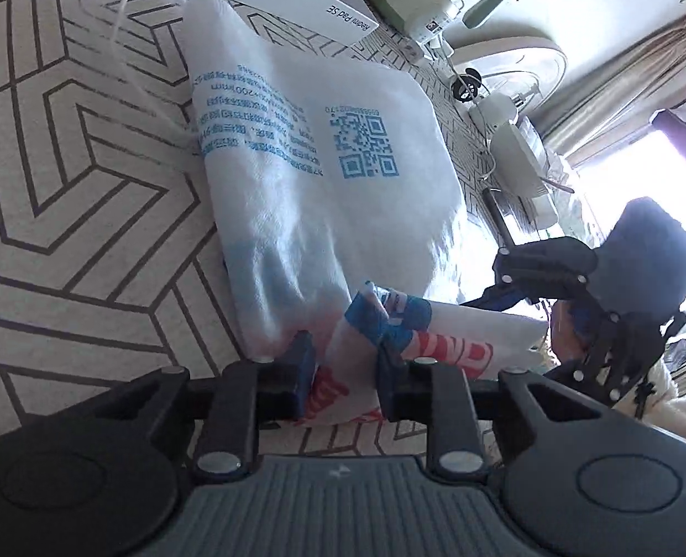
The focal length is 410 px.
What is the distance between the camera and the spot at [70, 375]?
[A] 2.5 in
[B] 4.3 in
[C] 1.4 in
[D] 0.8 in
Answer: [B] 4.3 in
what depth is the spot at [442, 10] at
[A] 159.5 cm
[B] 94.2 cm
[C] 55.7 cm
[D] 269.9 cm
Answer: [C] 55.7 cm
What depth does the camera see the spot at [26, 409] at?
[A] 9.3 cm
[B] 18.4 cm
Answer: [A] 9.3 cm
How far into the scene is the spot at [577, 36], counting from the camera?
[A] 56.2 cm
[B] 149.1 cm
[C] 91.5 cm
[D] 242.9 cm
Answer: [B] 149.1 cm
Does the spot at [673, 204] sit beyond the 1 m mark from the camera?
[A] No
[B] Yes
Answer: [B] Yes
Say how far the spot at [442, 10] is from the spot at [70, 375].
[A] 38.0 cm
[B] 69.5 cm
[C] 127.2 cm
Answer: [B] 69.5 cm
